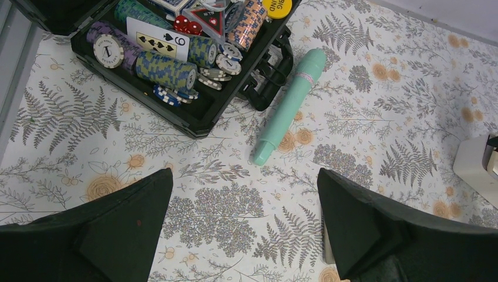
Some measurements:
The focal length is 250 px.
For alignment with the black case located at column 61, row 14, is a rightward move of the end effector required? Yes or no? No.
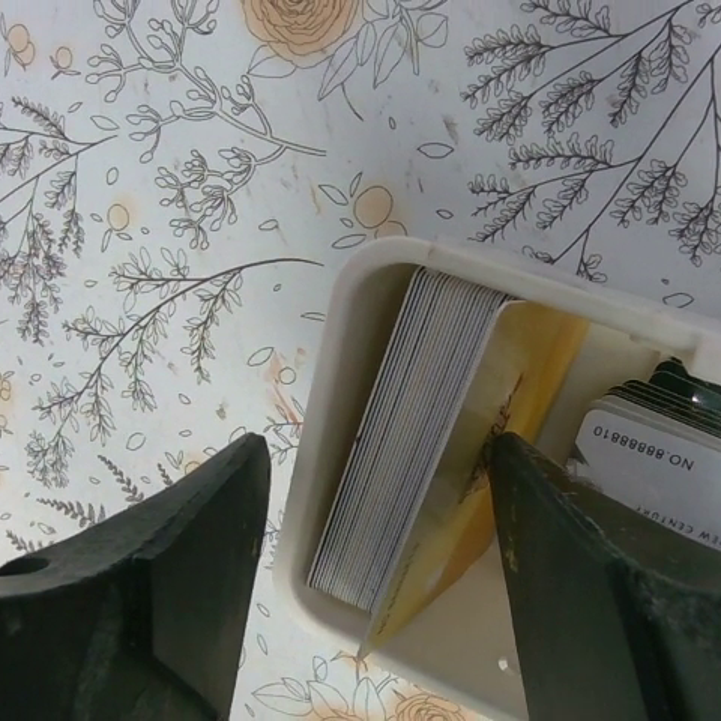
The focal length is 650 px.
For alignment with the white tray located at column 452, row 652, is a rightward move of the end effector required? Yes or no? Yes.
